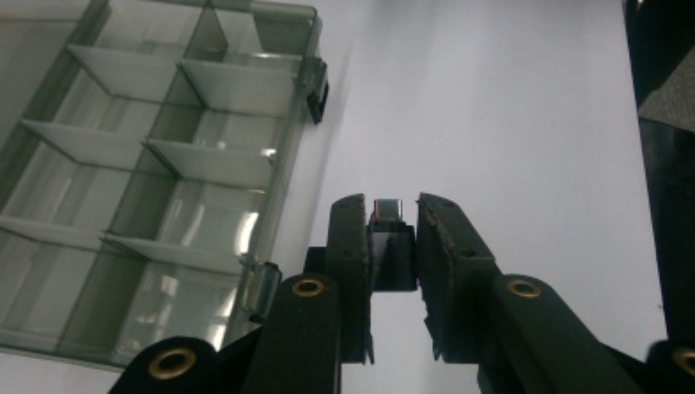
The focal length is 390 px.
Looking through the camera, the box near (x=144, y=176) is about seven inches away.
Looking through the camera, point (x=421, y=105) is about ten inches away.
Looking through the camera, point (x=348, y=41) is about ten inches away.
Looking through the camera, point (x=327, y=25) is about eleven inches away.
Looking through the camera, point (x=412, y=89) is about ten inches away.
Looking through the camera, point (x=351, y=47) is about ten inches away.
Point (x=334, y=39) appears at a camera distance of ten inches.
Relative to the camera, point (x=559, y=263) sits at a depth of eight inches.
